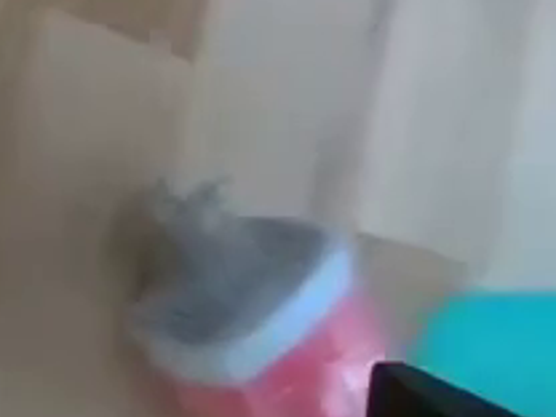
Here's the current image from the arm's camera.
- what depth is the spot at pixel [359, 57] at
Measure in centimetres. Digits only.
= 17.3
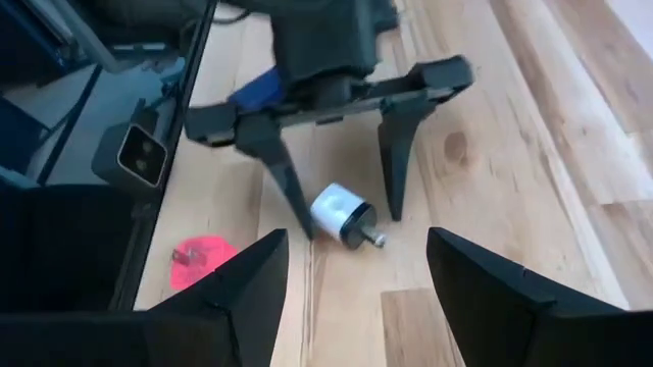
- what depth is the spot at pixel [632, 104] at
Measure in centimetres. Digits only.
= 23.4
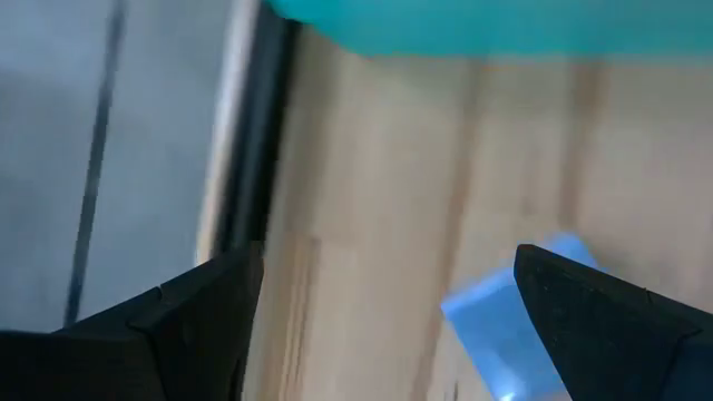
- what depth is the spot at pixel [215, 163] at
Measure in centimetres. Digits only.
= 18.0
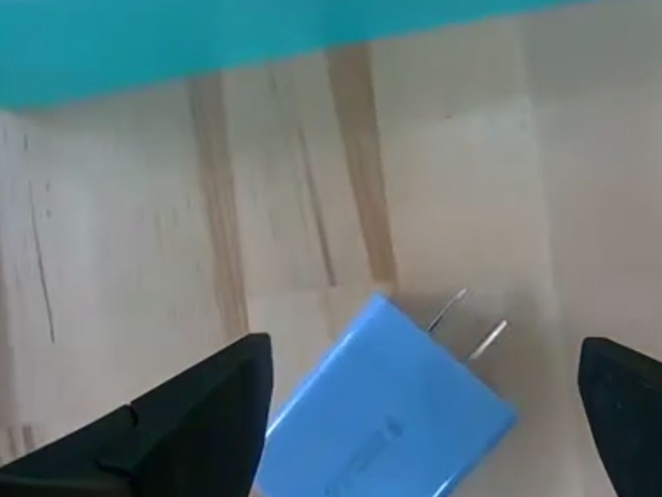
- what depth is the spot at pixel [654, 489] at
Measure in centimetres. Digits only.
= 7.8
